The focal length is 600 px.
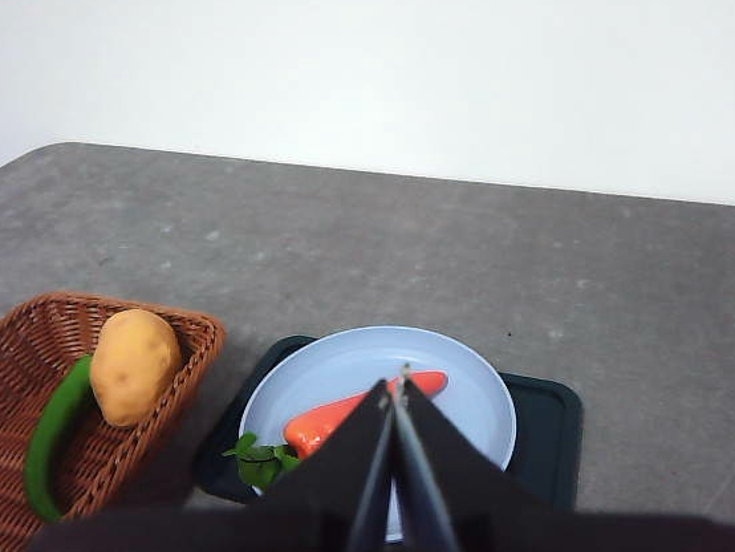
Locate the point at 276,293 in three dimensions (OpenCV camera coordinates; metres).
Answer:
(-0.094, 0.019, 0.624)

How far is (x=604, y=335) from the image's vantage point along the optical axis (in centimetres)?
53.5

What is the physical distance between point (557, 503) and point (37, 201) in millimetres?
769

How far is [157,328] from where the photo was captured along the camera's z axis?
0.472m

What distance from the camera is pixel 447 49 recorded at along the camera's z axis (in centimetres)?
71.8

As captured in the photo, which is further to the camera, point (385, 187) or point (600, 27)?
point (385, 187)

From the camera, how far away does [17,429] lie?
1.604 ft

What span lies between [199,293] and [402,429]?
0.557 meters

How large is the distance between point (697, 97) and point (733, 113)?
4.3 cm

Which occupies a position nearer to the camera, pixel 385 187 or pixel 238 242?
pixel 238 242

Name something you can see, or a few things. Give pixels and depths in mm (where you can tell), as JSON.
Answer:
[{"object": "carrot", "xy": [333, 421]}, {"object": "blue plate", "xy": [483, 415], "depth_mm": 453}, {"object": "black tray", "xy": [549, 433], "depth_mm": 445}]

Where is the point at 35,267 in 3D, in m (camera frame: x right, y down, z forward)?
(-0.376, -0.010, 0.700)

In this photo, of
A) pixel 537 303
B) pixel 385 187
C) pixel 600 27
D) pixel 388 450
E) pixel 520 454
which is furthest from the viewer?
pixel 385 187

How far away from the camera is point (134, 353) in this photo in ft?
1.483

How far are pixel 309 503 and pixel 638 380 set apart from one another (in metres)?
0.473

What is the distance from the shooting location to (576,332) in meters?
0.540

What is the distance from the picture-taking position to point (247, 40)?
806mm

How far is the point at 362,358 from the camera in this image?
1.655 ft
